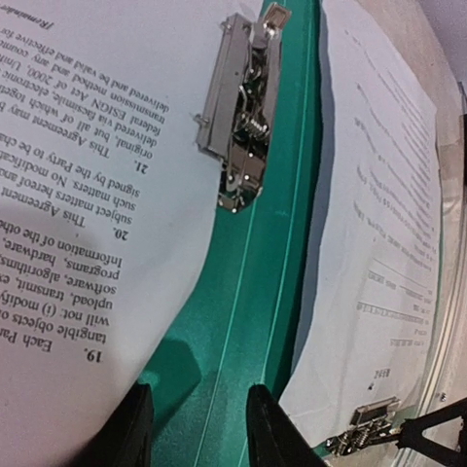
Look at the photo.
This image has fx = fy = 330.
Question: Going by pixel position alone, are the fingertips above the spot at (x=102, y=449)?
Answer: yes

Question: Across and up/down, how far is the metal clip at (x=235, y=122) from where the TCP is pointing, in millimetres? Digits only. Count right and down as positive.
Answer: [13, -74]

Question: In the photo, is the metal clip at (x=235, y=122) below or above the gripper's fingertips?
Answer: above

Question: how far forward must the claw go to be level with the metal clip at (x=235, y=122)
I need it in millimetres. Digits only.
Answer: 59

